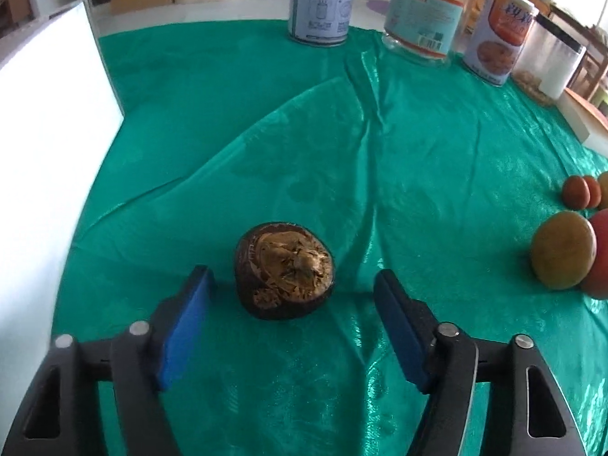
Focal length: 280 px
The dark brown husked fruit located at (x=284, y=268) is roughly 0.039 m across.
From where the picture was taken, the dark brown husked fruit located at (x=284, y=268) is about 0.101 m away.
